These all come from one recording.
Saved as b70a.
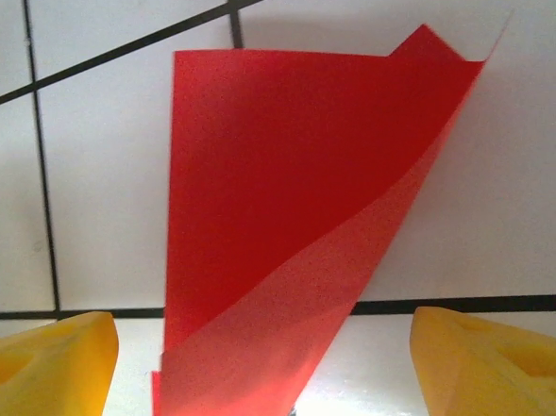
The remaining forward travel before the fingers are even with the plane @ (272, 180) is 0.036 m.
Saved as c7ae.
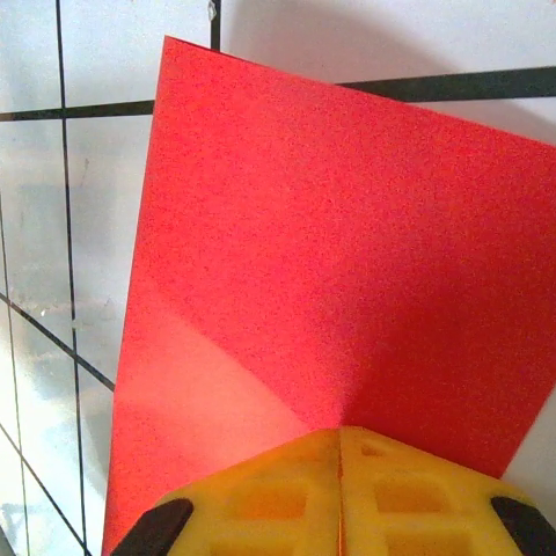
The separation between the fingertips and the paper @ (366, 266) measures 0.040 m.
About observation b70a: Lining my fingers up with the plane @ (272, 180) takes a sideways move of 0.004 m to the right.
